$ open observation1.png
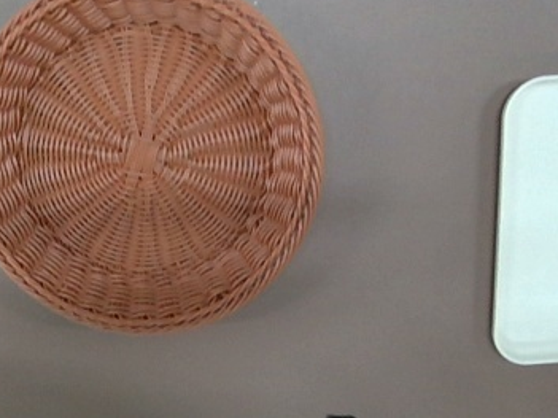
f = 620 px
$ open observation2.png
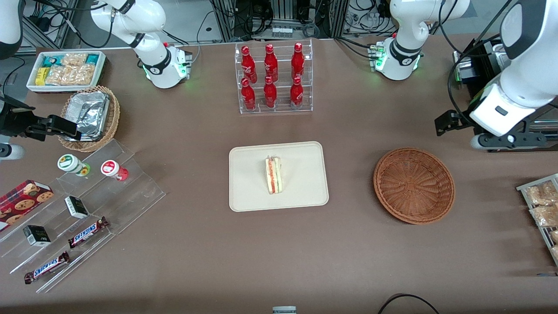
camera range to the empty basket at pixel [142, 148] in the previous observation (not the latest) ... 52cm.
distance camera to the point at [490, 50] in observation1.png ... 56cm.
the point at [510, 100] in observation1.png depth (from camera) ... 56cm.
